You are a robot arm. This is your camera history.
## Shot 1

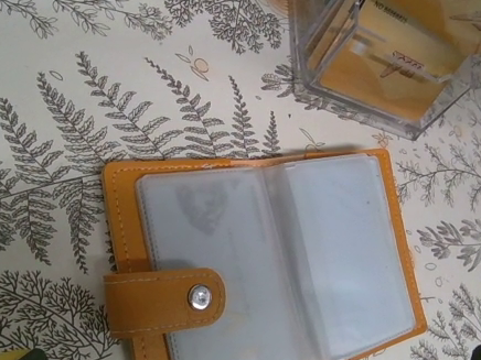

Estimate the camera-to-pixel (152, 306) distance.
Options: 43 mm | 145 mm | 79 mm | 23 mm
145 mm

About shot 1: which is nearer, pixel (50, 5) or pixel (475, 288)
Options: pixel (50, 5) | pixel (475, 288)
pixel (50, 5)

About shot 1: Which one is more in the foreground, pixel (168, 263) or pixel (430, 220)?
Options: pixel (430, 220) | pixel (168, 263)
pixel (168, 263)

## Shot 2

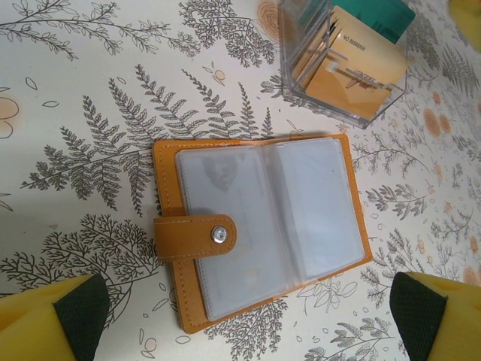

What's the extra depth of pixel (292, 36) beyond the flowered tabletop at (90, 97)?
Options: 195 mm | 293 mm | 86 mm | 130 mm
86 mm

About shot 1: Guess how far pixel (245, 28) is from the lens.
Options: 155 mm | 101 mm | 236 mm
236 mm

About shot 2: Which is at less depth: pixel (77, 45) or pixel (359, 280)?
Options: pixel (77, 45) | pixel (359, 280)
pixel (77, 45)

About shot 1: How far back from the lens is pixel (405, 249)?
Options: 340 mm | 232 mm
232 mm

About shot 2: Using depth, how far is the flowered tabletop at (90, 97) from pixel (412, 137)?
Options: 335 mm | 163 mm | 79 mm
335 mm

